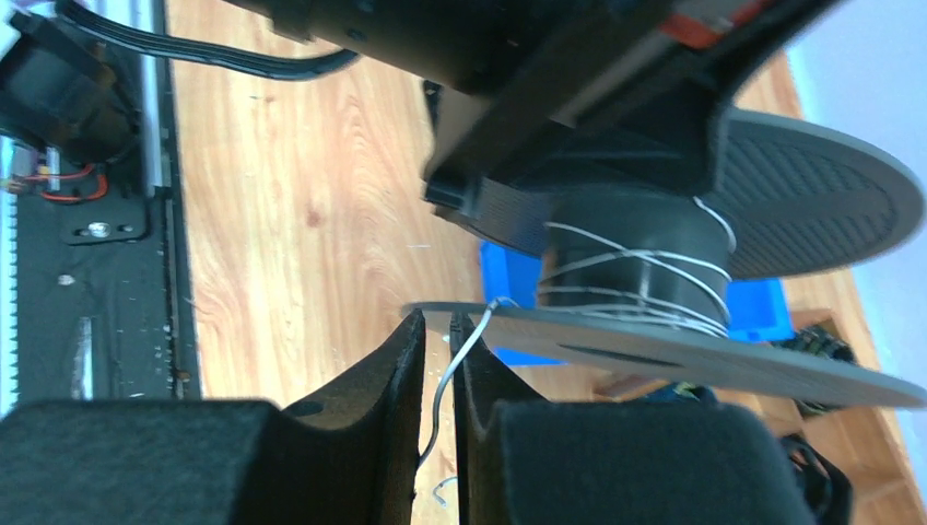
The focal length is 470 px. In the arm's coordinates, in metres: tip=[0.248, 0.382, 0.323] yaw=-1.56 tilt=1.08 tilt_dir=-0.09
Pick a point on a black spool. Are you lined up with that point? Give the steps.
Black spool: pixel (645, 219)
Spot straight below the gripper: (393, 345)
Offset right in the picture ~ 0.080 m
Offset up in the picture ~ 0.041 m
Picture right, in the arm's axes = (cos(yaw), sin(yaw)) = (cos(-1.56), sin(-1.56)) = (0.011, -1.000)
Picture up, in the arm's axes = (-sin(yaw), cos(yaw)) = (1.000, 0.011)
Move = offset right * picture right + offset up * picture up = 0.080 * (0.011, -1.000) + 0.041 * (1.000, 0.011) = (0.042, -0.080) m
Goal = tip + move = (0.248, 0.382) + (0.042, -0.080) = (0.290, 0.302) m
Distance to move = sqrt(0.042**2 + (-0.080)**2) = 0.090 m
Lined up (within 0.02 m)? 0.090 >= 0.02, so no
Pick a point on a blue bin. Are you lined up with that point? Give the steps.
Blue bin: pixel (761, 322)
Spot straight below the gripper: (393, 345)
Offset right in the picture ~ 0.308 m
Offset up in the picture ~ 0.020 m
Picture right, in the arm's axes = (cos(yaw), sin(yaw)) = (cos(-1.56), sin(-1.56)) = (0.011, -1.000)
Picture up, in the arm's axes = (-sin(yaw), cos(yaw)) = (1.000, 0.011)
Move = offset right * picture right + offset up * picture up = 0.308 * (0.011, -1.000) + 0.020 * (1.000, 0.011) = (0.023, -0.308) m
Goal = tip + move = (0.248, 0.382) + (0.023, -0.308) = (0.271, 0.074) m
Distance to move = sqrt(0.023**2 + (-0.308)**2) = 0.309 m
Lined up (within 0.02 m)? 0.309 >= 0.02, so no
